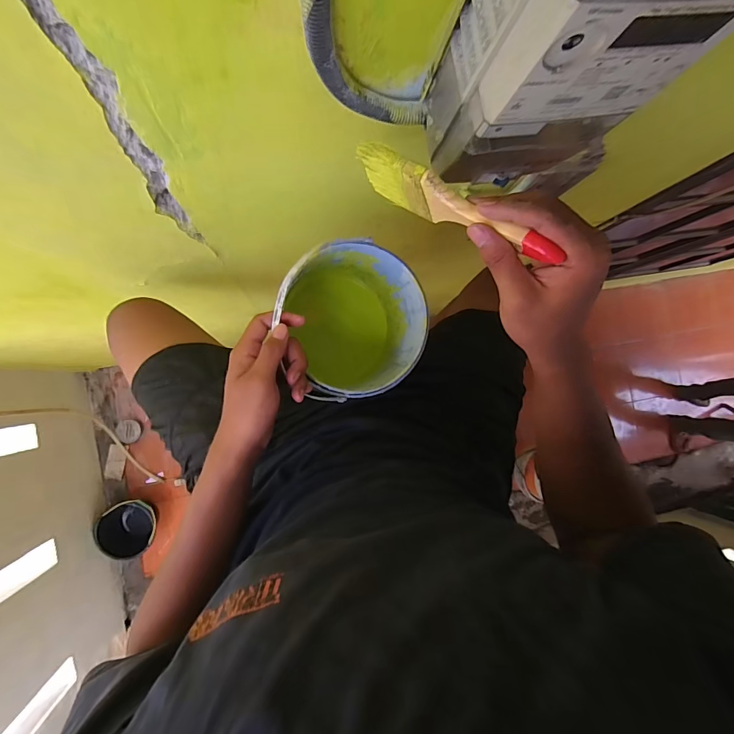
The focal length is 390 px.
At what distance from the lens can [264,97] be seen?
345 mm

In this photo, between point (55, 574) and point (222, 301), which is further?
point (55, 574)

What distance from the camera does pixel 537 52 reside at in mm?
224

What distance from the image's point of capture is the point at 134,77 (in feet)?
1.000

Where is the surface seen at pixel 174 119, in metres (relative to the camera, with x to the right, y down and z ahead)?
(-0.176, -0.227, 0.357)

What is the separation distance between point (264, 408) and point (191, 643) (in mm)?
178

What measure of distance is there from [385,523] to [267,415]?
5.65 inches

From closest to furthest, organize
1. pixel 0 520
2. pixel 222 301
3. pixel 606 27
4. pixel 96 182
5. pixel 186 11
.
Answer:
pixel 606 27, pixel 186 11, pixel 96 182, pixel 222 301, pixel 0 520

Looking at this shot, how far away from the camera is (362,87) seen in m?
0.348

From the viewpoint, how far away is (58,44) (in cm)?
26.7

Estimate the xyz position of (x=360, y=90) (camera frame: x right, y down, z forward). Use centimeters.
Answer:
(-0.6, -24.2, 34.1)

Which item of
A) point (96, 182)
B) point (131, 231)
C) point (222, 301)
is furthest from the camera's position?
point (222, 301)

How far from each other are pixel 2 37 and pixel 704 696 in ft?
1.749

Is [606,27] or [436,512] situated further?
[436,512]

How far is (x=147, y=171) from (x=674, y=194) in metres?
0.993

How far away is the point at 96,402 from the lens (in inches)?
80.72

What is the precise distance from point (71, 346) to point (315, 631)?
4.599ft

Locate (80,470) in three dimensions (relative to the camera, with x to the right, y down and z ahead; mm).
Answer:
(-1359, 492, 1849)

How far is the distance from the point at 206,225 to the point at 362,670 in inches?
23.00

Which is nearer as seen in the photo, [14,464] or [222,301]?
[222,301]

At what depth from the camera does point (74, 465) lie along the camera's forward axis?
1.816 m

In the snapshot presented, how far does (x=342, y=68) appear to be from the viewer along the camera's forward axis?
318 millimetres

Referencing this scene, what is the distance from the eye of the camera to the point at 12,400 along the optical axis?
1.629 m
